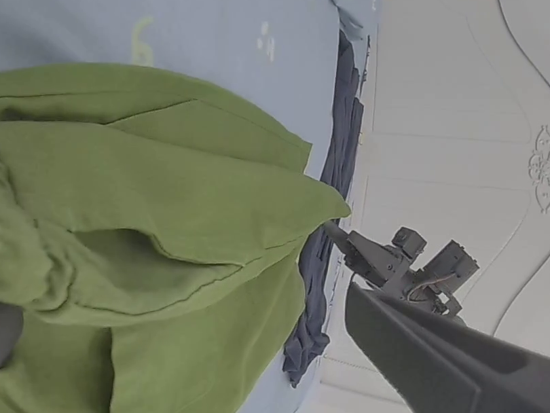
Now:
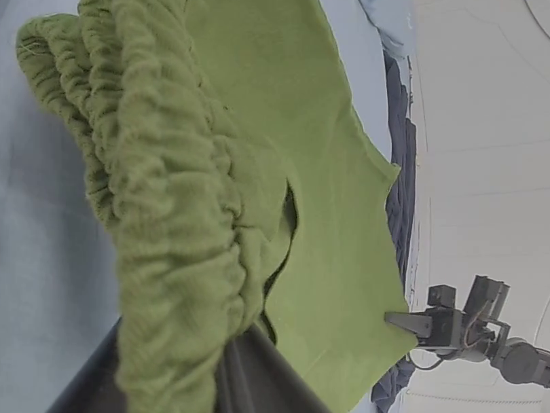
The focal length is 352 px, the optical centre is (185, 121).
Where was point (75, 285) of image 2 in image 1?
out of view
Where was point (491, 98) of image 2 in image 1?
[444, 89]
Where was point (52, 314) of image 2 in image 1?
out of view
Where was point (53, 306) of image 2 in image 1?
out of view
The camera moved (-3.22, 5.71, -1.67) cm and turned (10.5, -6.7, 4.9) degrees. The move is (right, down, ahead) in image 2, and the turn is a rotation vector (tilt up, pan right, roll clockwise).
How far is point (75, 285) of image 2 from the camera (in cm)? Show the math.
Same point in image 1: out of view, so can't triangulate
Depth ≈ 12.2 cm
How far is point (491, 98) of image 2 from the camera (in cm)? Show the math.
Same point in image 1: (444, 89)
Lens distortion: too large to triangulate
Depth ≈ 81.8 cm
